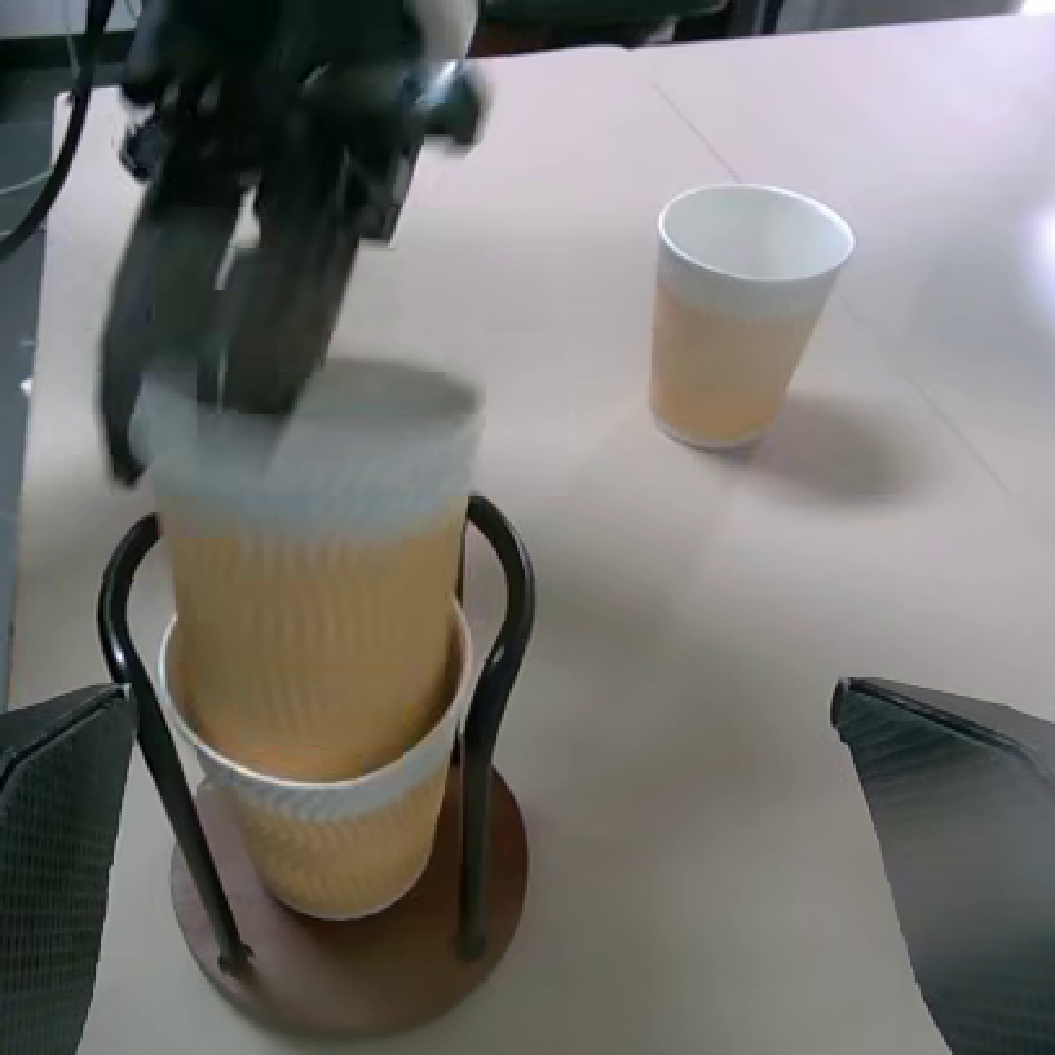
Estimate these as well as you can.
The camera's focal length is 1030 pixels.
> Teleop here, how wide is the tan paper cup at column 751, row 259 so I can set the jaws?
~6.2 cm
> How long is the tan paper cup at column 751, row 259 in reality?
~9.9 cm
> Say the depth of the holder.
~27.3 cm
> What's the distance from my viewpoint to the tan paper cup at column 751, row 259?
~40.0 cm
